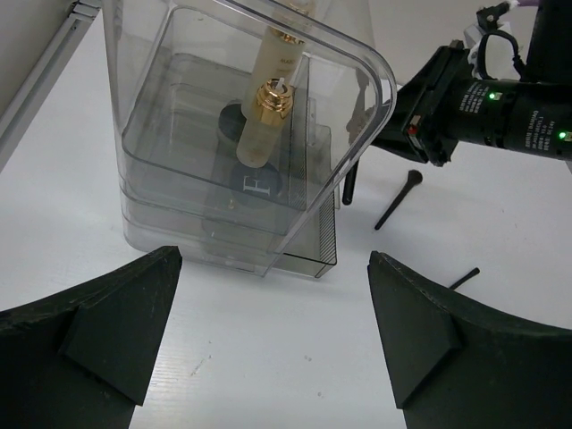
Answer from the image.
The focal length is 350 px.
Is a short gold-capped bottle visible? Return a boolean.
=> True
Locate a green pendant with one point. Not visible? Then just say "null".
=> null
